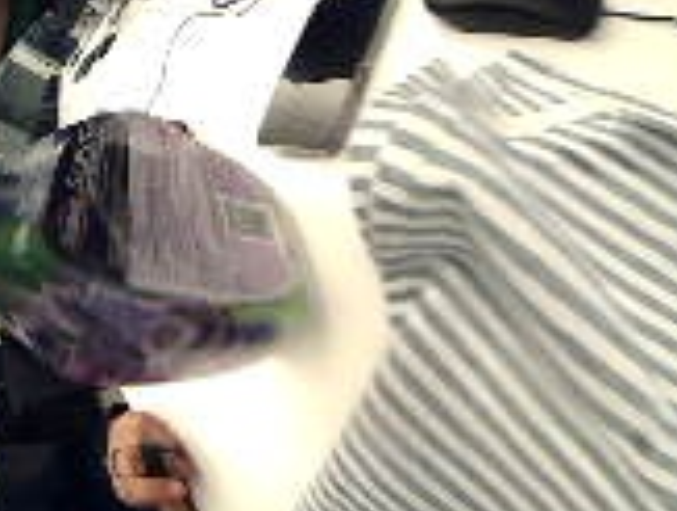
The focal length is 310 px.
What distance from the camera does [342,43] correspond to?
0.558 ft

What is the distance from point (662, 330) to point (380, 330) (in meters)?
0.11

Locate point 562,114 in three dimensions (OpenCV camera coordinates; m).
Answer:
(0.088, -0.058, 0.097)

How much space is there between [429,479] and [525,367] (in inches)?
2.50

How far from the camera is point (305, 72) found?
0.600 feet

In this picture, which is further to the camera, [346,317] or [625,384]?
[346,317]

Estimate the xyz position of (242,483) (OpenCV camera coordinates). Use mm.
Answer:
(-70, 149, 181)

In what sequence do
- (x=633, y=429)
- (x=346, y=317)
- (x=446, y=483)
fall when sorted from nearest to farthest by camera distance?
(x=633, y=429) → (x=446, y=483) → (x=346, y=317)

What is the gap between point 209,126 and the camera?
246 millimetres

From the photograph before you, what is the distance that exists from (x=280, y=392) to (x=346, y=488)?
0.200 feet

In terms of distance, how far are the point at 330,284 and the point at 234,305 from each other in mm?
53

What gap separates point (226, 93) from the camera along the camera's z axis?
0.24 meters

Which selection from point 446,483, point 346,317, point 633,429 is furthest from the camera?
point 346,317

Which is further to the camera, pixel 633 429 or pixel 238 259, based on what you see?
pixel 238 259

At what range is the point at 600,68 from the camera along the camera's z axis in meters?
0.09

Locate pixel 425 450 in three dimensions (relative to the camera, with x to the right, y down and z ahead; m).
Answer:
(0.031, 0.081, 0.113)

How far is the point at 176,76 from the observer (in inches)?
12.29

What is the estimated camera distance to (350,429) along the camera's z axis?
0.447 ft

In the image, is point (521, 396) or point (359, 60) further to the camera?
point (359, 60)

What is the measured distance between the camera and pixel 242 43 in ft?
0.82

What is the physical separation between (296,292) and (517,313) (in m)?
0.10

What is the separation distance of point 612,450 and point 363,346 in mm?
111

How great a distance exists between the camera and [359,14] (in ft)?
0.55
